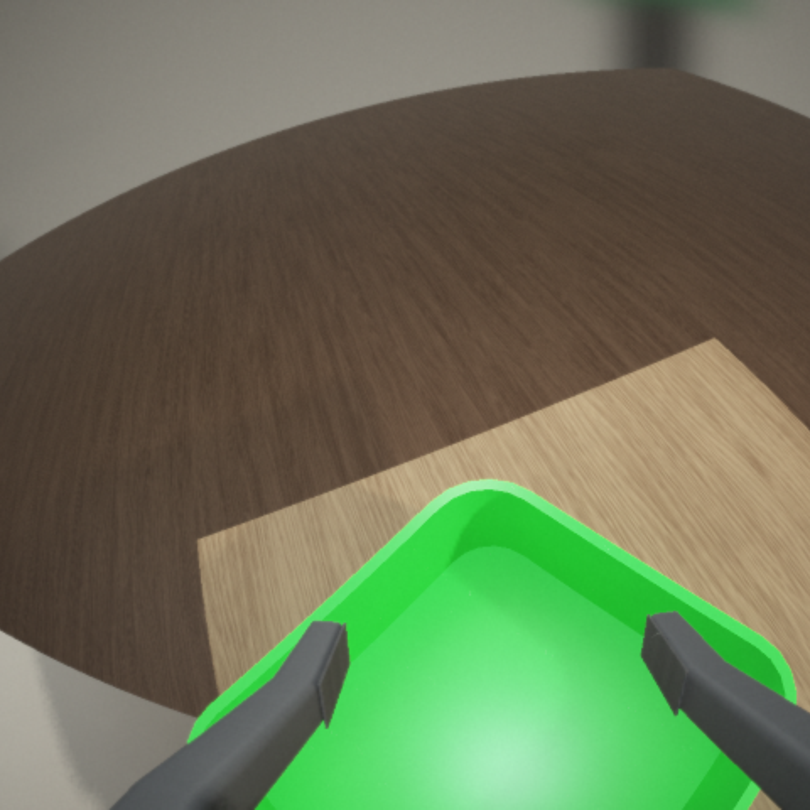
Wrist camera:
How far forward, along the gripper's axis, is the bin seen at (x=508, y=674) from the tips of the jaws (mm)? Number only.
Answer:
165
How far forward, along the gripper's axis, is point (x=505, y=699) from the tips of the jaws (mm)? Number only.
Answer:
153
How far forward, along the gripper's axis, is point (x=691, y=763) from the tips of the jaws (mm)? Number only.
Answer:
101
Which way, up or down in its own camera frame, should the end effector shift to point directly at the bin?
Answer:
down
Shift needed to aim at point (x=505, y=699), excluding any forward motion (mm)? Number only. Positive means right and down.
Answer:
(21, 144)
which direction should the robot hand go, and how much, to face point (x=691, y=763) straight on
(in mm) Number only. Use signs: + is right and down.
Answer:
(137, 174)
